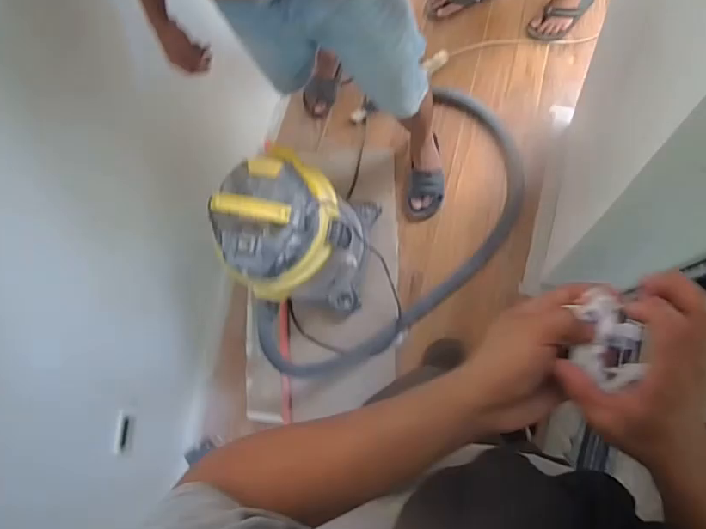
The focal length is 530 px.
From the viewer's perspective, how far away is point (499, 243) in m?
1.401

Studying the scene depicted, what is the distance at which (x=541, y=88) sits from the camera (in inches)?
55.28

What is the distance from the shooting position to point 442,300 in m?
1.391

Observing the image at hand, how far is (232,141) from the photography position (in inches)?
58.20

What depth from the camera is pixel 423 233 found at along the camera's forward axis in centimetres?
141.0

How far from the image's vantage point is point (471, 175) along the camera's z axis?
4.646 feet

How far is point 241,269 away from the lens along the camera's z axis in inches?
42.72

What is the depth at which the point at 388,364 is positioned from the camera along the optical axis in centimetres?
139.7

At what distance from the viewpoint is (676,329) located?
284 mm
